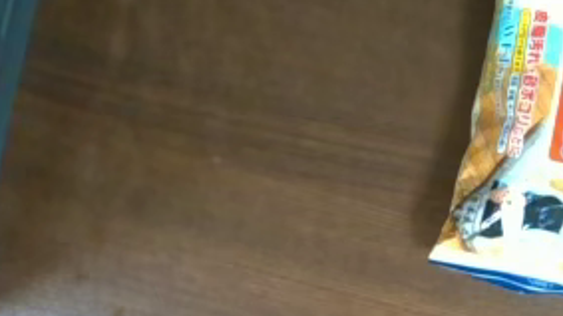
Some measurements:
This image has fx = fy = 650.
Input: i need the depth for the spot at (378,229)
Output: 14.8 inches.
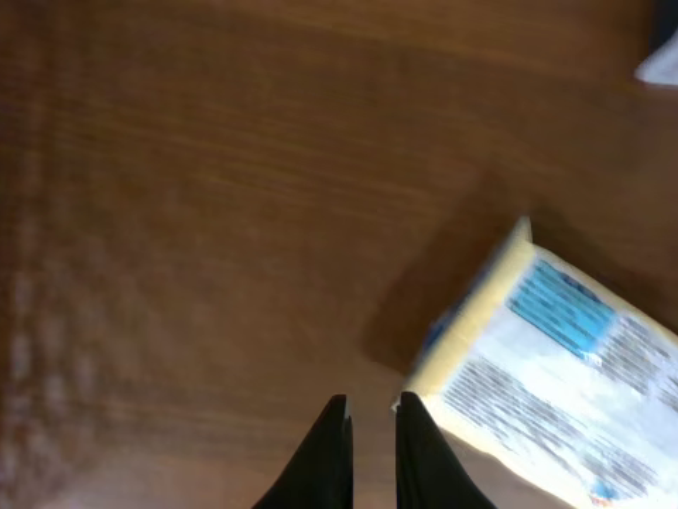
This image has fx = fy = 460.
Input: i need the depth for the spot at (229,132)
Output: 11.1 inches.
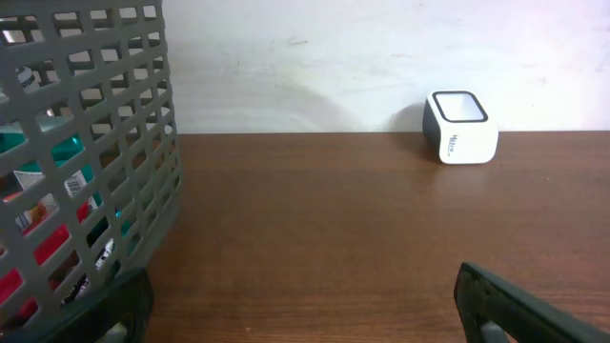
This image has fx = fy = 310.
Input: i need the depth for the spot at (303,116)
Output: 24.9 inches.
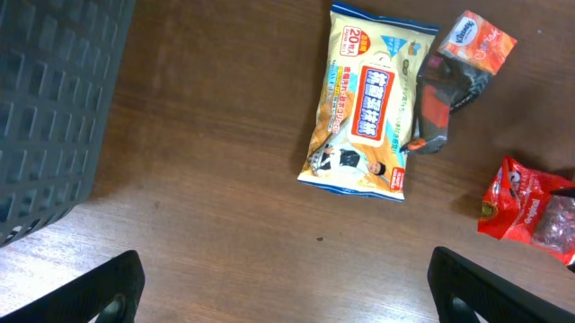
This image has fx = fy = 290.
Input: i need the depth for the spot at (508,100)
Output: 15.3 inches.
